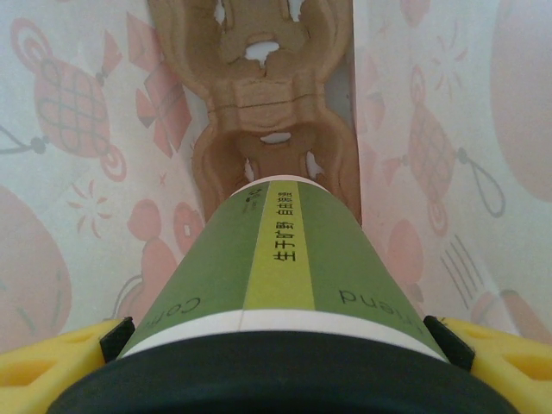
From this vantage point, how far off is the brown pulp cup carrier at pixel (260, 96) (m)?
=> approx. 0.202 metres
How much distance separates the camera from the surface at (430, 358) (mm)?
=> approx. 55 millimetres
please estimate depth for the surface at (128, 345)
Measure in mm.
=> approx. 65 millimetres
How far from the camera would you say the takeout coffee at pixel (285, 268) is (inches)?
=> approx. 2.8 inches
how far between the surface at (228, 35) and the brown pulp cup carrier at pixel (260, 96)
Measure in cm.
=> approx. 5.1 centimetres
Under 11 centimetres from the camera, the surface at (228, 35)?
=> no
